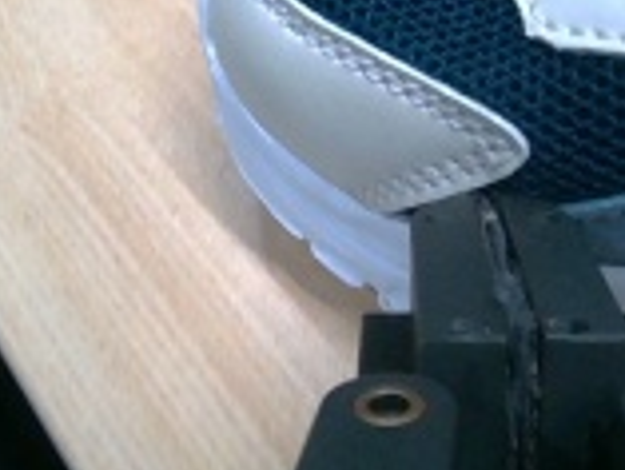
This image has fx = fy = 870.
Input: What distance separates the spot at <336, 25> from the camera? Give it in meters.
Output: About 0.096 meters from the camera.
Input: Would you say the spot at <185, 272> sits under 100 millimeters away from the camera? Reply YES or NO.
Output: NO
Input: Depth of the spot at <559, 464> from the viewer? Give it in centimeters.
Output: The spot at <559, 464> sits about 7.3 centimeters away.
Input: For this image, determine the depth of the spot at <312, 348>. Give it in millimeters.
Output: It's 137 millimeters away.
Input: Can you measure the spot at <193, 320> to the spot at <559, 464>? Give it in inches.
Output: Estimated: 3.2 inches.
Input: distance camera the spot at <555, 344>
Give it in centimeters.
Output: The spot at <555, 344> sits about 7.1 centimeters away.
